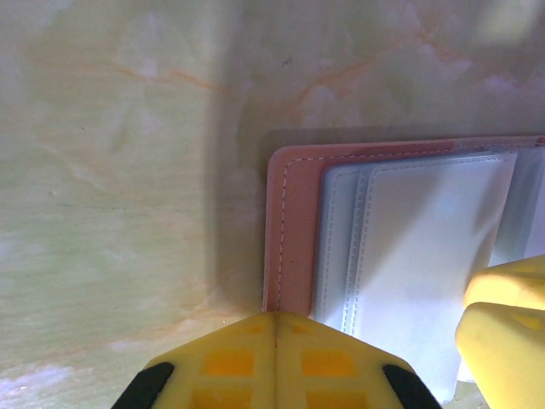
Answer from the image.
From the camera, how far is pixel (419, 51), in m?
Looks like 0.090 m.
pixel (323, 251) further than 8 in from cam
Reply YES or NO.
NO.
